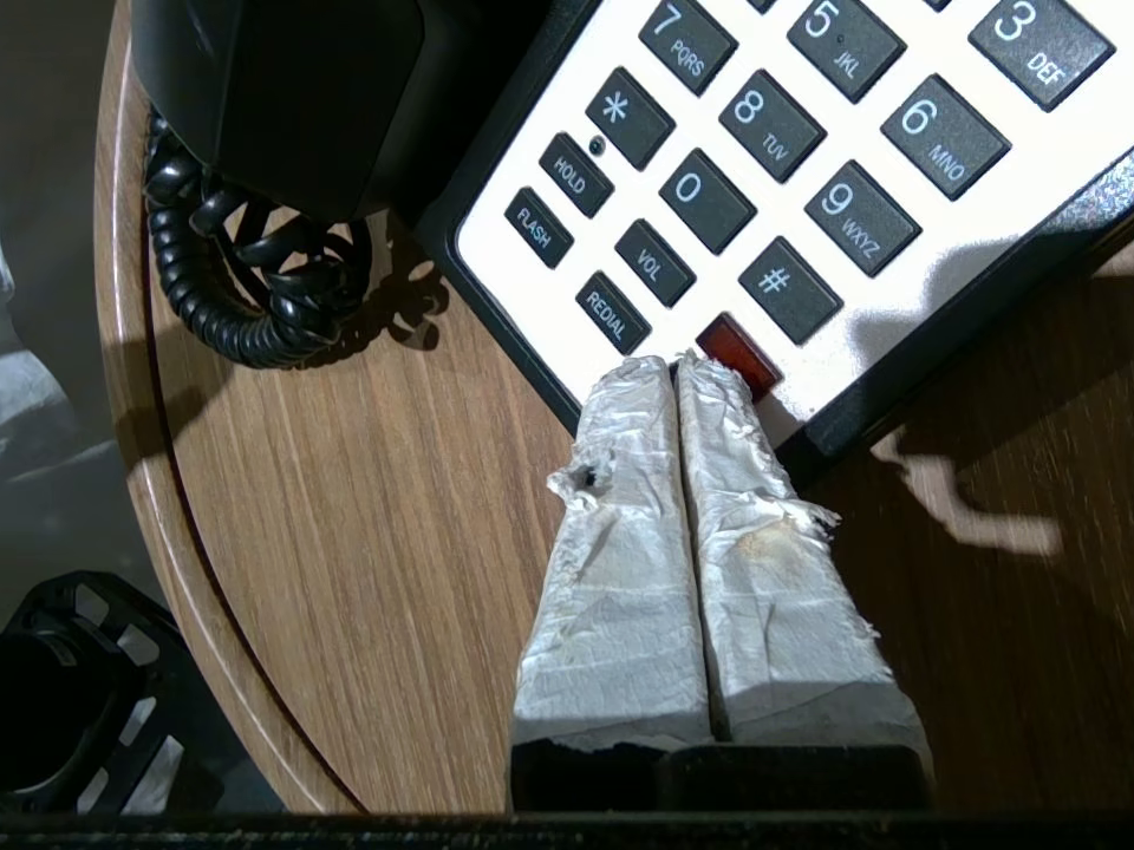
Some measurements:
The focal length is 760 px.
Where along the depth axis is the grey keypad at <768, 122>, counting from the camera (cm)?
Roughly 11.4cm
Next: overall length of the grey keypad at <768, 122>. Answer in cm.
Roughly 1.4cm
